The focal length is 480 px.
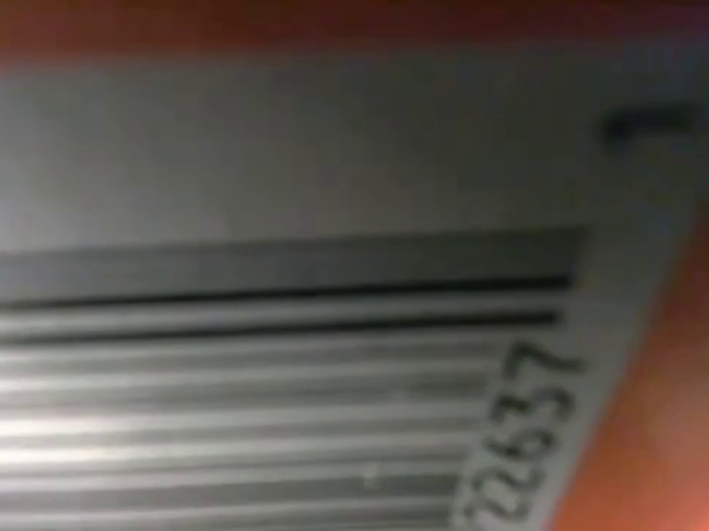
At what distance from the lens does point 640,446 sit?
39 millimetres

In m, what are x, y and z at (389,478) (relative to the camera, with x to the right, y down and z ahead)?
(0.003, 0.017, 0.039)

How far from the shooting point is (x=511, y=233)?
0.091 ft

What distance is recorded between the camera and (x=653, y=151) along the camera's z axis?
1.02 inches

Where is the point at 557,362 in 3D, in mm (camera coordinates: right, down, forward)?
(13, 6, 33)

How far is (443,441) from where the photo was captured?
3.6 cm

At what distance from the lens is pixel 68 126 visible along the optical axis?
0.022 metres

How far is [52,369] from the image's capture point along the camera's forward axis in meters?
0.029

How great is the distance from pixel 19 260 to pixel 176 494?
2.3 cm

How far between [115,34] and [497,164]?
19mm

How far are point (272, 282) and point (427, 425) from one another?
0.054 feet

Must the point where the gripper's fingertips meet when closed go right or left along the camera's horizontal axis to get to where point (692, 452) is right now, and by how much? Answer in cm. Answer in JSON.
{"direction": "right", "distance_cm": 2.6}

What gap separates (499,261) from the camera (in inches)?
1.12

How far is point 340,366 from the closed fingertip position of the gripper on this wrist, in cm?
7.9

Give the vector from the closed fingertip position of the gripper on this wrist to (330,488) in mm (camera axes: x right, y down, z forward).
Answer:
(-3, -1, -71)

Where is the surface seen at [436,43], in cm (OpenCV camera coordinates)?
(0.4, -1.0, 2.2)

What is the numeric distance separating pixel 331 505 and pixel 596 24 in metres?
0.038

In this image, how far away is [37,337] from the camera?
0.091ft

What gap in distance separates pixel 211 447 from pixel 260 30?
28 millimetres

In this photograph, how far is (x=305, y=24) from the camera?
21 mm
